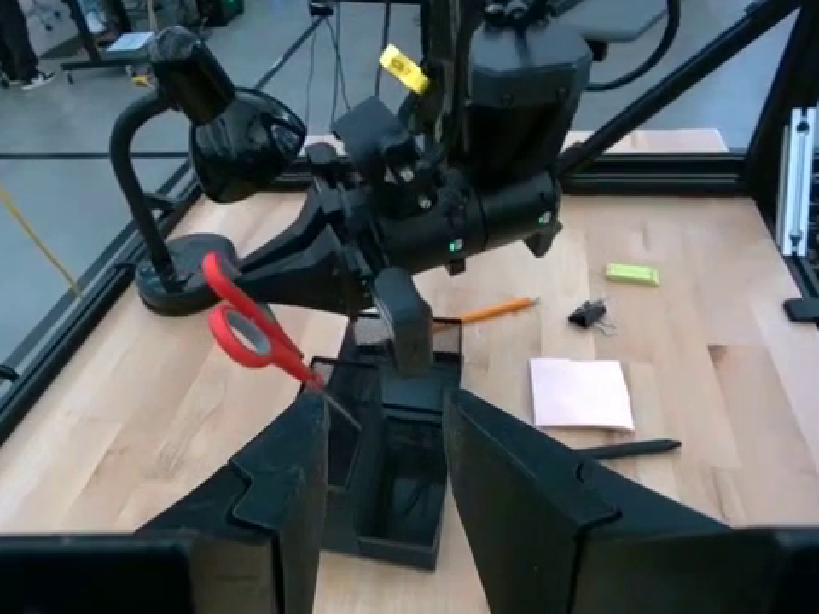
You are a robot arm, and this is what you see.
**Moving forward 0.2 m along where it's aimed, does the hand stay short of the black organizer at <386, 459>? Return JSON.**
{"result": true}

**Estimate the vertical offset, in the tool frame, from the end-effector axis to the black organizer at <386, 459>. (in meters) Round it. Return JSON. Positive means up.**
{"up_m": -0.21}

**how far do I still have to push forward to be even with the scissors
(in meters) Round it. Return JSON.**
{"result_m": 0.19}

